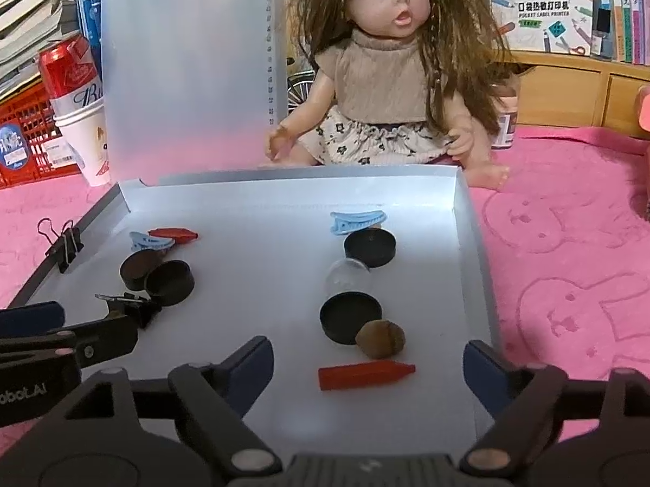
The doll at [392, 81] is where the pink cloth at [620, 292] has to end up. Which way does it move, left or right? Answer: left
Toward the red pen cap at [366, 376]: must the pink cloth at [620, 292] shift left or right in the frame? Answer: left
the move from the black lid at [369, 248] to the red pen cap at [366, 376] in camera left/right, up/down, forward/back? Answer: left 0.001m, down 0.060m, back 0.076m
Measured from the camera, is the doll at [392, 81] farther or closer than the pink cloth at [620, 292]? Answer: farther
To drag the doll at [392, 81] across to the black lid at [369, 248], does it go up or down in the image? Answer: down
